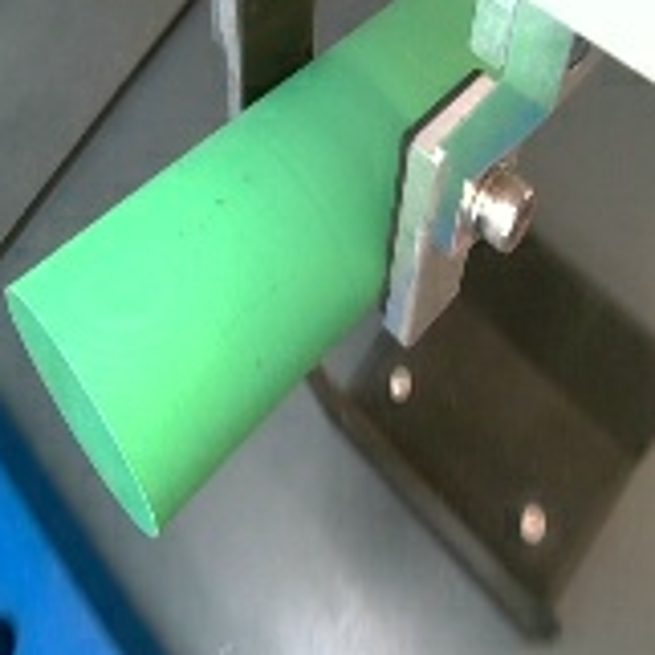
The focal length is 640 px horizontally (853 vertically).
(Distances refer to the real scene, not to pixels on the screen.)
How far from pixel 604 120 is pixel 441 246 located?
0.834ft

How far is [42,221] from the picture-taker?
38.7 centimetres

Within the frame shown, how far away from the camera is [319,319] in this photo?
0.128 m

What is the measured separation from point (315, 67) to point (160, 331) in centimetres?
6.5

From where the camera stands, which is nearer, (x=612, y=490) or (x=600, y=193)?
(x=612, y=490)

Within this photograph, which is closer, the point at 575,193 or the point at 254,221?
the point at 254,221

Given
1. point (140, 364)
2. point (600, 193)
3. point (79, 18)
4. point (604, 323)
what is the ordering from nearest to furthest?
point (140, 364) → point (604, 323) → point (600, 193) → point (79, 18)

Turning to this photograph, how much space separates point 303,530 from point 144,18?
0.840 ft

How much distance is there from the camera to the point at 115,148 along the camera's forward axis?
391mm

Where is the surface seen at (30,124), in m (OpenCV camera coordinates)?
(-0.178, -0.092, 0.375)

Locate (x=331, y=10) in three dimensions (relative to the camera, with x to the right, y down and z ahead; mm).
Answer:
(2, -143, 388)

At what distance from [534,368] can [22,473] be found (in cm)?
25.3

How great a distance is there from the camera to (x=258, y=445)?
0.325m

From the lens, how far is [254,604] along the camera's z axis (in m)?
0.304

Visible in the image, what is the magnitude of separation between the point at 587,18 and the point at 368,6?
332 millimetres

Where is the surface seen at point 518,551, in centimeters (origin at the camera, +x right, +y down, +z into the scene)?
(8.4, 7.4, 28.3)

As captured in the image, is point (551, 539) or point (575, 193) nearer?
point (551, 539)

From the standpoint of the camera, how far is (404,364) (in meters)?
0.314

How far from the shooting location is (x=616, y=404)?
0.283 m

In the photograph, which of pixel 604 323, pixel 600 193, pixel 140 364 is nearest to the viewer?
pixel 140 364

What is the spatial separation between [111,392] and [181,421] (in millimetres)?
13

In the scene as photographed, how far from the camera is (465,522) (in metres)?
0.290

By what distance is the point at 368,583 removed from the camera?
29.7 cm
